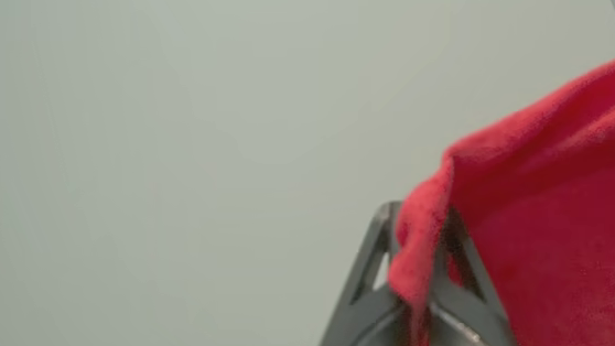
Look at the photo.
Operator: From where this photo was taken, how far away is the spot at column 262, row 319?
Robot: Approx. 19.6 in
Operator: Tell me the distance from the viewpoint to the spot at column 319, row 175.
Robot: Approx. 19.4 in
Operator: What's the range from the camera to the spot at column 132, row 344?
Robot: Approx. 20.0 in
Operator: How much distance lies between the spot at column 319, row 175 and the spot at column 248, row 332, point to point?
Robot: Approx. 6.0 in
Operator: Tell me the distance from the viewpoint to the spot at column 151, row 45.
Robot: Approx. 19.8 in
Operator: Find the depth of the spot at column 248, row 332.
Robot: Approx. 19.7 in
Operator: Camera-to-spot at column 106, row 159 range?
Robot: Approx. 20.0 in
